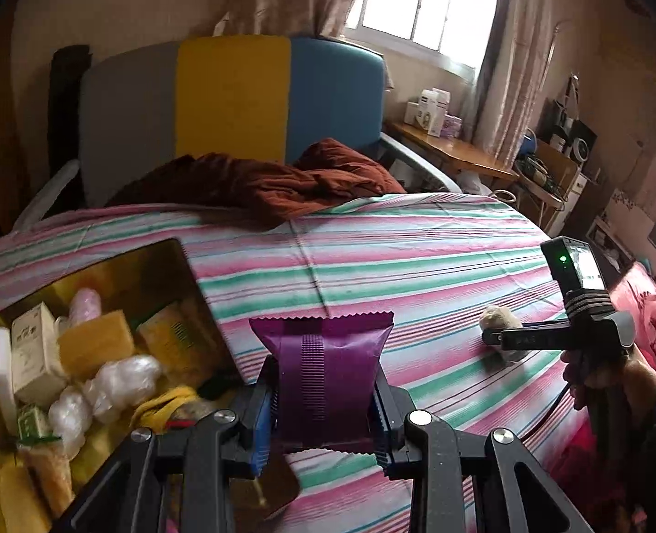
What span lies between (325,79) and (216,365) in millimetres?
968

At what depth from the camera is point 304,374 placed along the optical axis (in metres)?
0.090

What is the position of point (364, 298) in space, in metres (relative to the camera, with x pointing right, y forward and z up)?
(0.043, 0.330, -0.037)

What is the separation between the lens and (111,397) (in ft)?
0.496

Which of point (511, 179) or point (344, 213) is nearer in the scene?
point (344, 213)

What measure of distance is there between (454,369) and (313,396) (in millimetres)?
242

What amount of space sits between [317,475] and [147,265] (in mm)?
273

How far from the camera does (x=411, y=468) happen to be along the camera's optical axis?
5.9 cm

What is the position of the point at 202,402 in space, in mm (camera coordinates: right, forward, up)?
(-85, 162, -91)

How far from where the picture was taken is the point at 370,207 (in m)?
0.502

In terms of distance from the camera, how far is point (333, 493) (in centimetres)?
16.0

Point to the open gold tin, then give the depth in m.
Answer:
(157,274), 0.284 m

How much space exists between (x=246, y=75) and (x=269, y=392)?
0.960 meters

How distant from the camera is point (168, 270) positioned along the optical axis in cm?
29.0

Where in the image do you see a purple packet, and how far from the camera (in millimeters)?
[322, 381], 90 millimeters

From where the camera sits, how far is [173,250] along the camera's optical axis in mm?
279

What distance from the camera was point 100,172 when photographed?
0.693 m

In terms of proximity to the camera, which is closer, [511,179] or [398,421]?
[398,421]

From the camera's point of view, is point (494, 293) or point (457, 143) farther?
point (457, 143)
